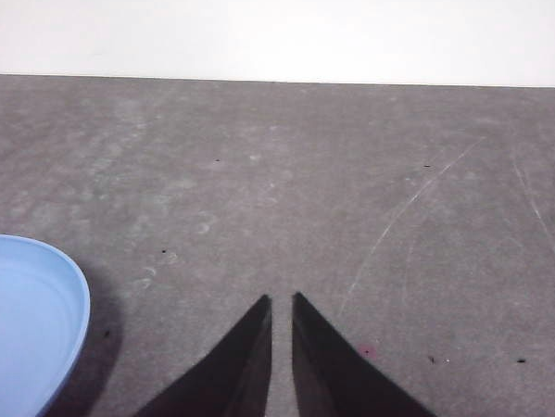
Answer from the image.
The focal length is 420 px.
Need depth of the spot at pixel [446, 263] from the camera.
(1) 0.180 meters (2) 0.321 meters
(2)
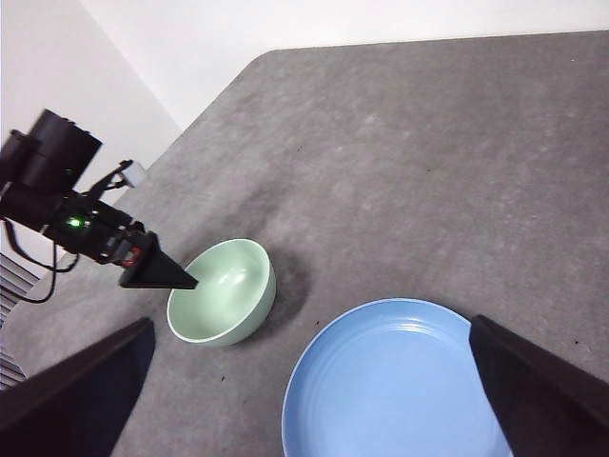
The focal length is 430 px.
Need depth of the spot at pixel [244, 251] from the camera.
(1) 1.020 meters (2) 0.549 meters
(2)
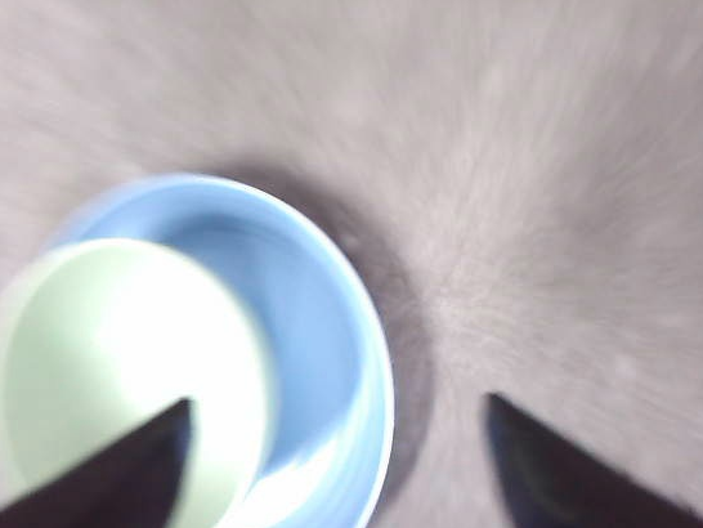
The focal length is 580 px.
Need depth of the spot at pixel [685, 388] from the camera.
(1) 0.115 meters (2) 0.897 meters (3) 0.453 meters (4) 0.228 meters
(4)
